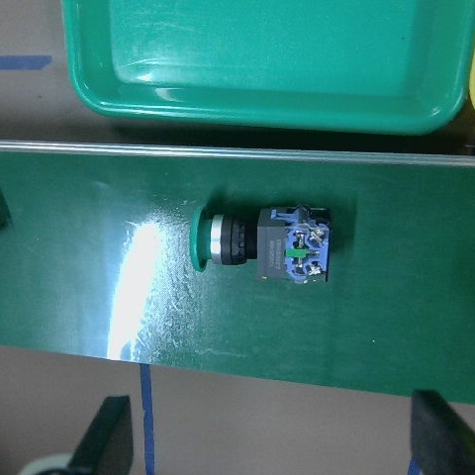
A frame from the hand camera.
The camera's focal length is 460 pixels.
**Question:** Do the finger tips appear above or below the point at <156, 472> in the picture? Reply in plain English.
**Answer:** The finger tips appear above the point at <156, 472> in the picture.

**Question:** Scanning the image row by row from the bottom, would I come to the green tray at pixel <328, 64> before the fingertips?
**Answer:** No.

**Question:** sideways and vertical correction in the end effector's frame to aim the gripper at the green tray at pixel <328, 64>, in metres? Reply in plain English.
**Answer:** In the tool frame, pointing the fingers straight at the green tray at pixel <328, 64> calls for a shift of 0.048 m right and 0.153 m up.

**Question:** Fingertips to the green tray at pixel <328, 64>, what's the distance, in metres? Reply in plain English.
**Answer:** The distance from the fingertips to the green tray at pixel <328, 64> is 0.221 m.

